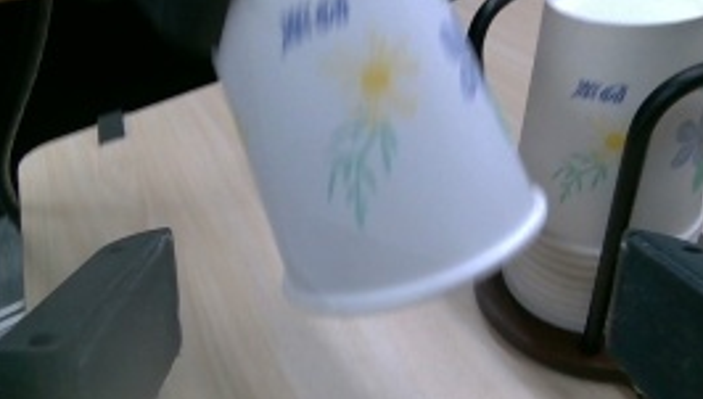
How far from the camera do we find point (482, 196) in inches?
4.63

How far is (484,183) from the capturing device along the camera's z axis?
0.118 meters

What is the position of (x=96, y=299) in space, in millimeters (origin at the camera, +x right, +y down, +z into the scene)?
(-33, 13, 72)

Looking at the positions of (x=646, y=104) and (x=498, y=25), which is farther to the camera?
(x=498, y=25)

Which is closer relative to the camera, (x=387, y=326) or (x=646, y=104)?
(x=646, y=104)

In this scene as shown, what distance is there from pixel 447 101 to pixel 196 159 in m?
0.308

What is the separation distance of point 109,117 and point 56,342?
44.1 cm

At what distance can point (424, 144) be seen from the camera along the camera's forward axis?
11.5 cm

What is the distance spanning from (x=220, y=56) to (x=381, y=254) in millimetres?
56

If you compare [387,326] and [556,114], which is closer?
[556,114]

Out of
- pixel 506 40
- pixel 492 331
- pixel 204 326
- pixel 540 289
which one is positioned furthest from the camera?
pixel 506 40

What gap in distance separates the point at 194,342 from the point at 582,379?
0.171m

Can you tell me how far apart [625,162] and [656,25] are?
0.125 ft

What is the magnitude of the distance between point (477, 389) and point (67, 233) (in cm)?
26.4

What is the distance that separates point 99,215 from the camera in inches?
14.32

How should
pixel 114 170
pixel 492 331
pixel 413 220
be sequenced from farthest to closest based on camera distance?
pixel 114 170, pixel 492 331, pixel 413 220

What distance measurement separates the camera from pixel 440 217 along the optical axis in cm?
11.6

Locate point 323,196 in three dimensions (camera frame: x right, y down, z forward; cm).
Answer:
(-0.6, 0.0, 12.0)

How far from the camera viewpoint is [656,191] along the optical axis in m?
0.187

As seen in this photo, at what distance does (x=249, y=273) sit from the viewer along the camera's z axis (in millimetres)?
300

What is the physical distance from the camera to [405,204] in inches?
4.54

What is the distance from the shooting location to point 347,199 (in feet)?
0.386

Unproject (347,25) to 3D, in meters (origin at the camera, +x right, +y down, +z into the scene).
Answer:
(-0.001, -0.034, 0.113)
